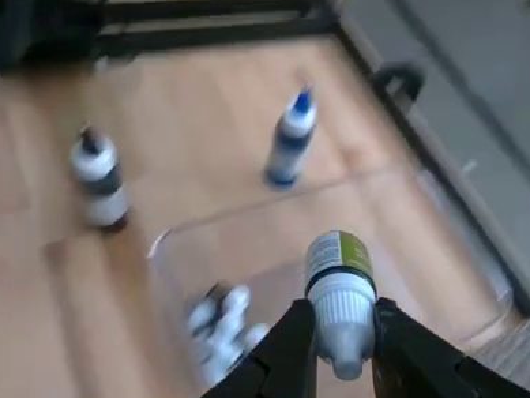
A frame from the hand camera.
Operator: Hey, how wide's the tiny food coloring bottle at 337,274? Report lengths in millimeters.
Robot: 14
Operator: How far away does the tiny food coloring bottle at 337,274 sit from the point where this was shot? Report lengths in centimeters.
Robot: 11.1
